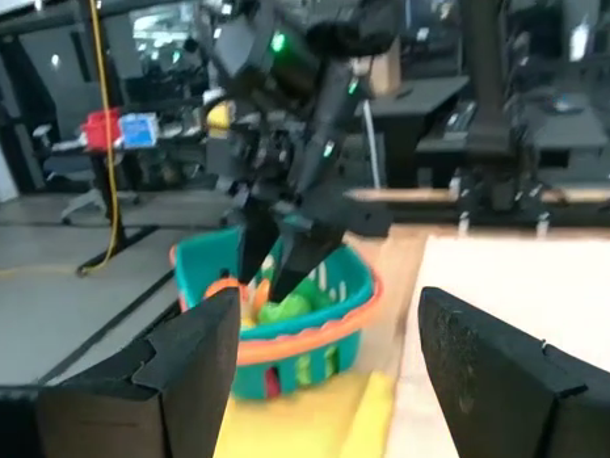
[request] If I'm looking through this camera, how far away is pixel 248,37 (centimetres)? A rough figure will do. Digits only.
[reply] 31
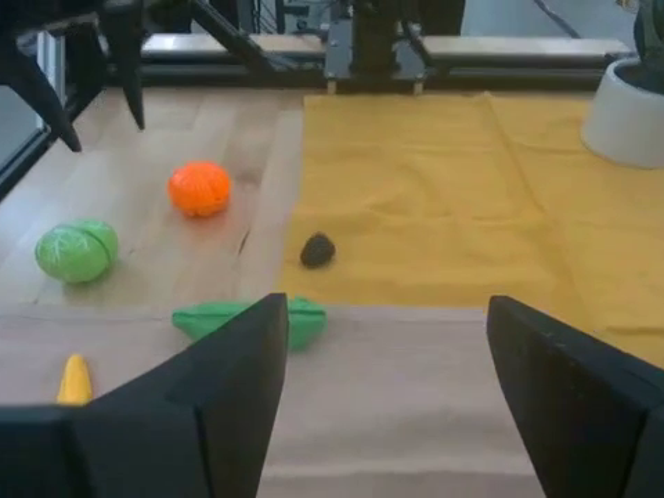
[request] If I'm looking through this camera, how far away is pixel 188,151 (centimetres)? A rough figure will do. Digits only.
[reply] 47
